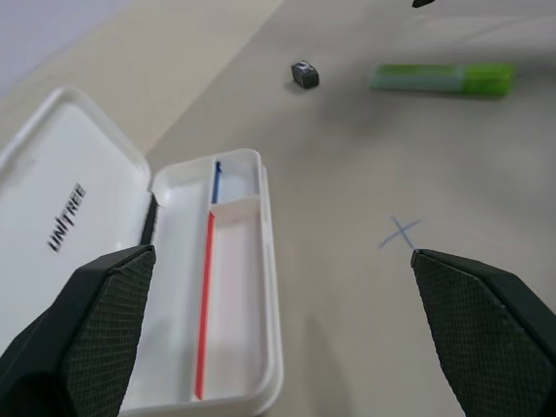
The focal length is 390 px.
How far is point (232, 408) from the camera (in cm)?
16.1
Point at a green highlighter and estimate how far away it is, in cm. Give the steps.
Position in the image: (479, 78)
Edge pixels: (369, 80), (510, 80)
Span in pixels = 510 - 369 = 141 px
Actual span ≈ 10.9 cm
Distance = focal length · actual span / span in pixels = 390 · 10.9 / 141 = 30.1 cm
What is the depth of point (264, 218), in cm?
24.3
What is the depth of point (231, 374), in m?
0.192
